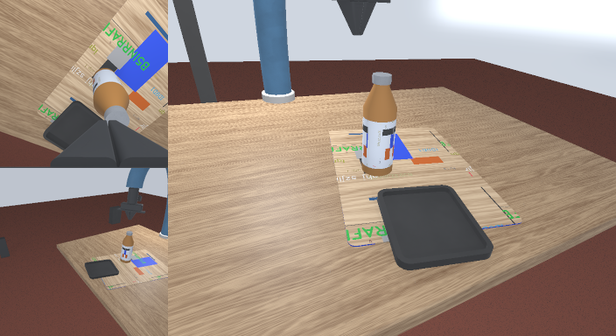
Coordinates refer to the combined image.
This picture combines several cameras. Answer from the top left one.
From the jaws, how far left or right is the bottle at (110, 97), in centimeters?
1.3 centimeters right.
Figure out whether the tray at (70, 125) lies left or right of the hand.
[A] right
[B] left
[B]
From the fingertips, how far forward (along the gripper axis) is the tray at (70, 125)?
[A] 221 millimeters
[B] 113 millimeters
[A]
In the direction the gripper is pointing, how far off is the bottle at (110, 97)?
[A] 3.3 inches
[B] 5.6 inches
[A]
